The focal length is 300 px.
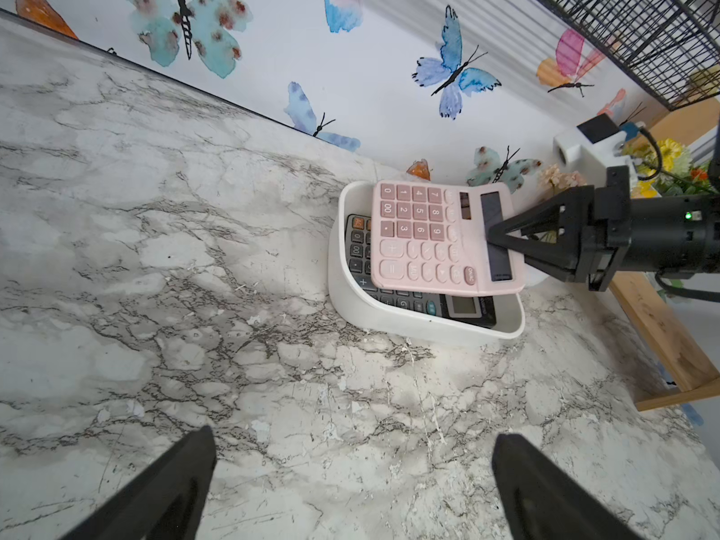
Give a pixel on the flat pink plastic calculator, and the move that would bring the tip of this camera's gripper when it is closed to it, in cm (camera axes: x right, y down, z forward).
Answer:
(430, 233), offset (7.0, -8.4, 20.0)

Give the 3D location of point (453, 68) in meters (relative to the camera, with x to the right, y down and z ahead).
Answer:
(0.140, -0.284, 0.464)

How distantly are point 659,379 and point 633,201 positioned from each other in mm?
561

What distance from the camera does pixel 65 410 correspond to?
19.3 centimetres

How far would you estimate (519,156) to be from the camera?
59.7cm

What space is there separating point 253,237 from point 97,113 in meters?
0.209

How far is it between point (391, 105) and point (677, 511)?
67.4 centimetres

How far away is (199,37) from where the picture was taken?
1.282 ft

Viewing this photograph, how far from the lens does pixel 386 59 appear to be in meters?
0.442

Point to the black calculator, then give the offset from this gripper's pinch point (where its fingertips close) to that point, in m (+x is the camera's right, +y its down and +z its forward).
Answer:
(469, 308), offset (0.122, -0.011, 0.243)

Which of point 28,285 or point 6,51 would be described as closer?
point 28,285

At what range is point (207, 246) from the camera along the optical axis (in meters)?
0.299

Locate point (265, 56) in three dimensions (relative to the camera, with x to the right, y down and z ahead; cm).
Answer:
(-13.1, -27.5, 41.7)

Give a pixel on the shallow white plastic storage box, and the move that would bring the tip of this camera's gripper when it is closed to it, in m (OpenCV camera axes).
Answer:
[384,317], offset (0.026, -0.008, 0.199)

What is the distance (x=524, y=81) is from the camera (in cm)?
49.6

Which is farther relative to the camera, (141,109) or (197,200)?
(141,109)

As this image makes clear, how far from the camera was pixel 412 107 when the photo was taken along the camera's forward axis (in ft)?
1.633

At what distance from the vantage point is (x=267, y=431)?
0.787 ft

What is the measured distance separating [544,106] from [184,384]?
0.642 metres

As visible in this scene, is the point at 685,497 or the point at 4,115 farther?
the point at 685,497
